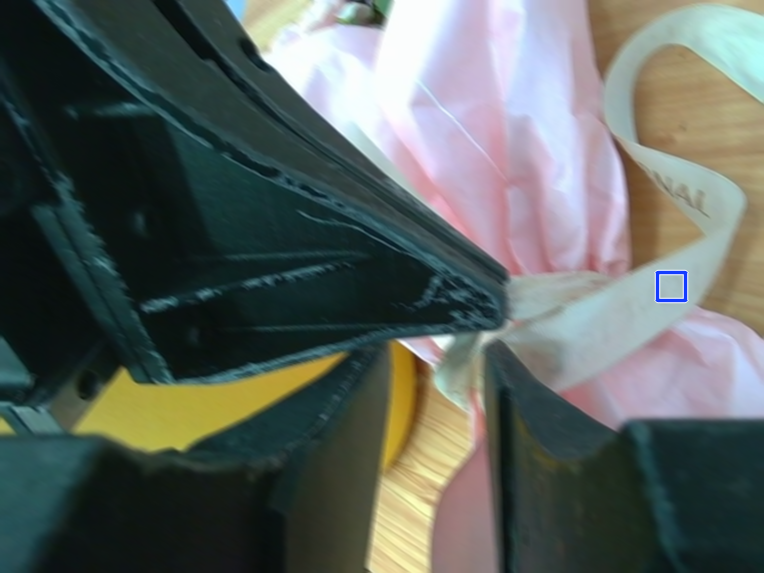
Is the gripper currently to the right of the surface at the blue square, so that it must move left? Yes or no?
no
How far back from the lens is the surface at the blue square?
0.162 m
